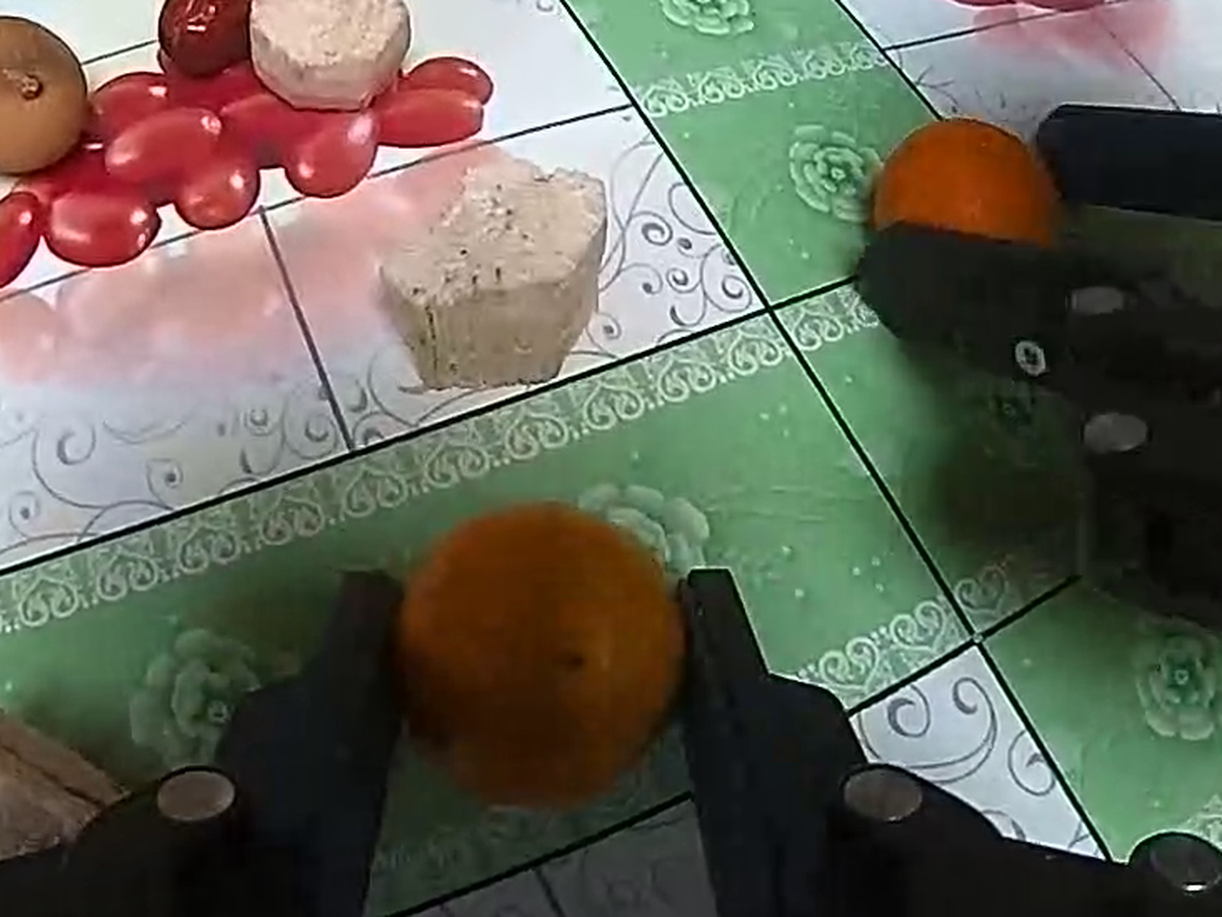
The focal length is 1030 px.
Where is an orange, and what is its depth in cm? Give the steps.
Pixel: (544, 644)
Edges: (399, 654), (682, 654)
Span in the image = 682 - 399 = 283 px
Physical span: about 2.9 cm
Distance from the camera = focal length * physical span / span in the image = 1030 * 2.9 / 283 = 10.6 cm
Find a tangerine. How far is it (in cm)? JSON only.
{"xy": [969, 177], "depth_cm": 14.7}
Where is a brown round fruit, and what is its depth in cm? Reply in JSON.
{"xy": [5, 80], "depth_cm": 14.5}
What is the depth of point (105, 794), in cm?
10.3
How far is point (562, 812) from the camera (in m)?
0.115
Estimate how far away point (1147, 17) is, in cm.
21.6
